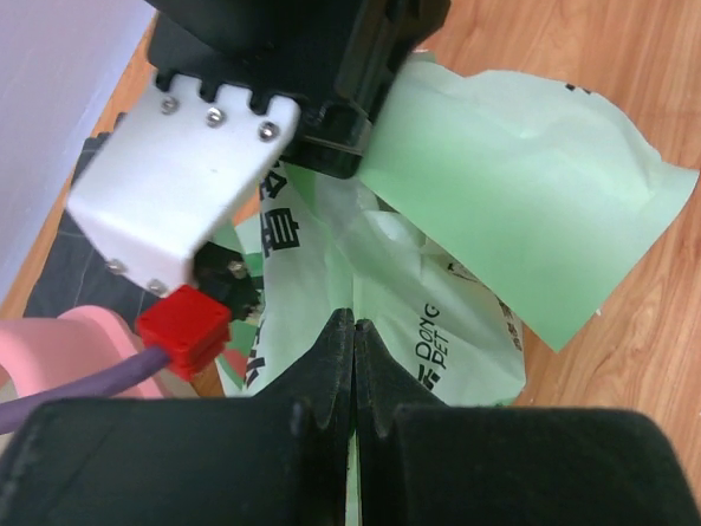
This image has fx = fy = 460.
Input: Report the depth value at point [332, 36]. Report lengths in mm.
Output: 117 mm.
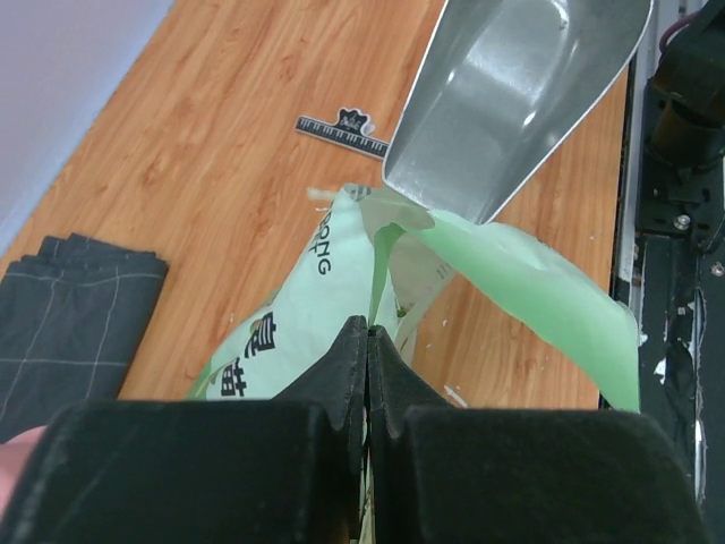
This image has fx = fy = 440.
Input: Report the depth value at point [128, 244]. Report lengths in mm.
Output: 530 mm.
